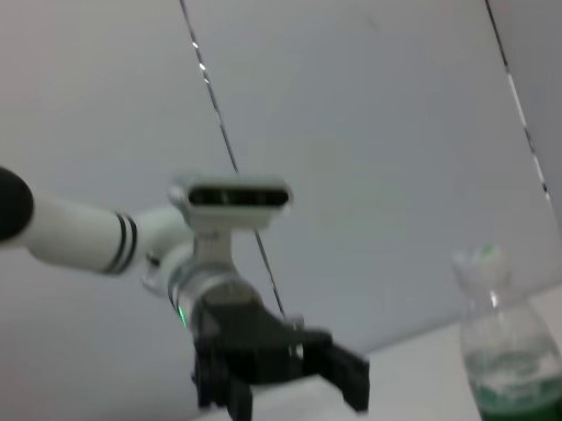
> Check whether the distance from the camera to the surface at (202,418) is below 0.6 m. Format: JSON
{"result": false}
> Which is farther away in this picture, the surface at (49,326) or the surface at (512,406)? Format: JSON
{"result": "surface at (49,326)"}
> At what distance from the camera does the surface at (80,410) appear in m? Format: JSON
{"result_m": 0.834}
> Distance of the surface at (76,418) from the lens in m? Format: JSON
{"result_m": 0.833}
